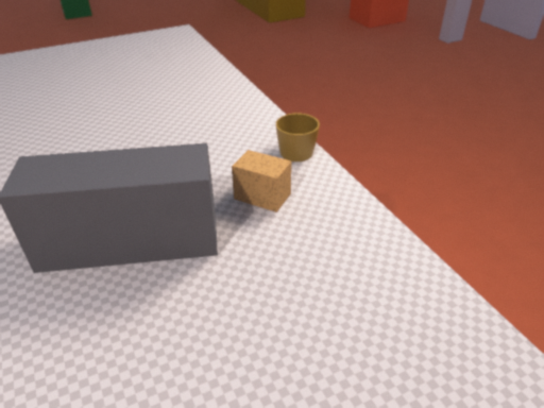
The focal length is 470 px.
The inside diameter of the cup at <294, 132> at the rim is 5.6 cm.
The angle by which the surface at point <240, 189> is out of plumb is 0°.
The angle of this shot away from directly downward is 51°.
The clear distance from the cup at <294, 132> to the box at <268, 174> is 6.2 cm.
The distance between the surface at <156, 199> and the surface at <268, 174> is 14.2 cm.
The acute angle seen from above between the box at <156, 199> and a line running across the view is 7°.
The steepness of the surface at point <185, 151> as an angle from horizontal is 0°.
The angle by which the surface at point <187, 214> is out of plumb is 0°.
